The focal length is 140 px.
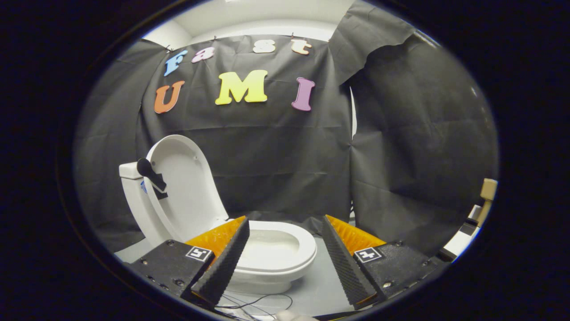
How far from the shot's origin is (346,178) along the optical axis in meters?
0.992

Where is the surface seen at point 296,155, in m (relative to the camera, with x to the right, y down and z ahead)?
(0.054, -0.058, 1.076)

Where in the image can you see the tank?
(131, 172)

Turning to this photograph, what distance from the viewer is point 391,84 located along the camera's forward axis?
44.0cm

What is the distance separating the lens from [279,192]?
1.132 metres

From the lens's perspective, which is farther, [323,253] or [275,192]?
[275,192]

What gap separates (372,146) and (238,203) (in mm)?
1104

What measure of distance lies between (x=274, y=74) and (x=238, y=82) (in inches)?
11.22

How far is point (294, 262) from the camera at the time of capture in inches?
12.57

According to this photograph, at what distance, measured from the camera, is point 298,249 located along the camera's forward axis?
0.418 metres

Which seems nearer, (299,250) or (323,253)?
(299,250)

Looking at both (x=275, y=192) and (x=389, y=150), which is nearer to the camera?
(x=389, y=150)

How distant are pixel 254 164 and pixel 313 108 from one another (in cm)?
65.6

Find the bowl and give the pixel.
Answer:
(275, 249)

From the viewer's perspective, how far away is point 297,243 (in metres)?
0.443

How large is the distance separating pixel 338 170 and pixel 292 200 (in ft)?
1.527

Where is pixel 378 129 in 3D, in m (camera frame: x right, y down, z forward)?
(0.492, -0.209, 0.661)

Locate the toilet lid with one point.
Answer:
[185, 187]

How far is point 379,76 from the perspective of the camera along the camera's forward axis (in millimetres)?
491

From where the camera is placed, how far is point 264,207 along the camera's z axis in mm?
1147
